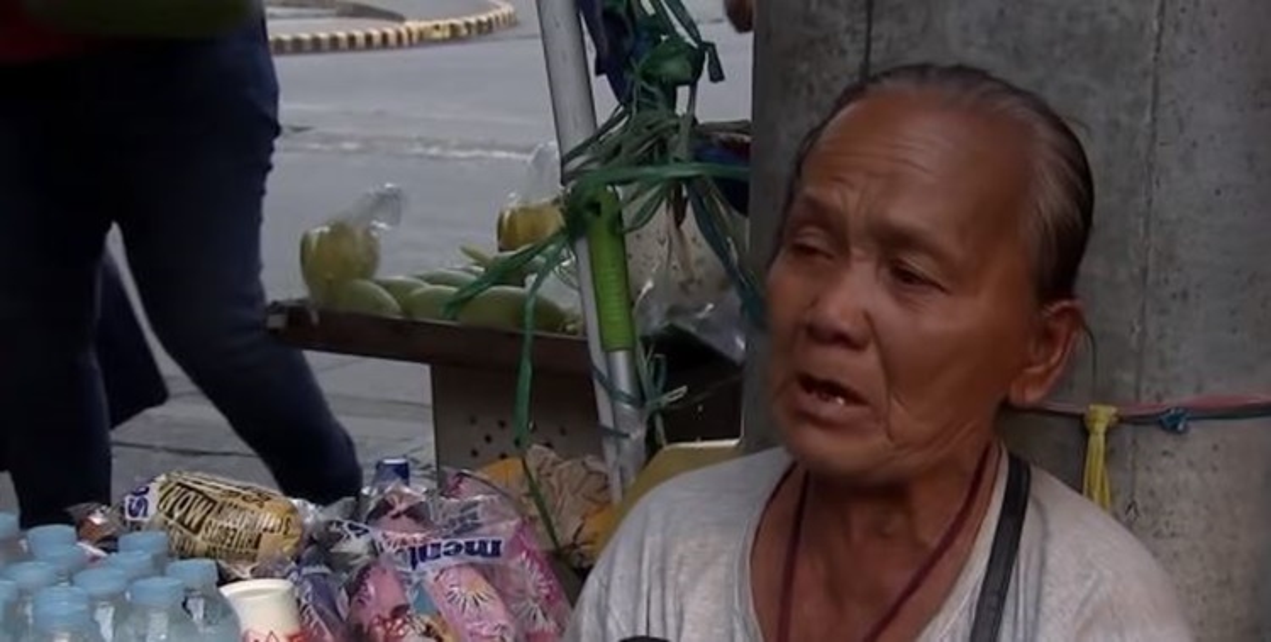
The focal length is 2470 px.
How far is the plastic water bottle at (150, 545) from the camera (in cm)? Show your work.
Opposite edges: (118, 550), (169, 550)
Actual size: about 5.9 cm
Apparent size = 169 - 118 = 51 px
Distance from the camera = focal length * actual size / apparent size = 2470 * 5.9 / 51 = 285.7 cm
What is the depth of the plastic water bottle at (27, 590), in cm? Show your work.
Opposite edges: (24, 561), (24, 641)
Actual size: about 8.8 cm
Apparent size = 641 - 561 = 80 px
Distance from the camera = focal length * actual size / apparent size = 2470 * 8.8 / 80 = 271.7 cm
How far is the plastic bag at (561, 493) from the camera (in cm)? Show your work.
Opposite edges: (493, 462), (590, 565)
Actual size: about 18.8 cm
Apparent size = sqrt((590 - 493)^2 + (565 - 462)^2) = 141 px
Distance from the camera = focal length * actual size / apparent size = 2470 * 18.8 / 141 = 329.3 cm
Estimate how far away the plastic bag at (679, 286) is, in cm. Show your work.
Opposite edges: (656, 214), (742, 363)
Actual size: about 23.7 cm
Apparent size = sqrt((742 - 656)^2 + (363 - 214)^2) = 172 px
Distance from the camera = focal length * actual size / apparent size = 2470 * 23.7 / 172 = 340.3 cm
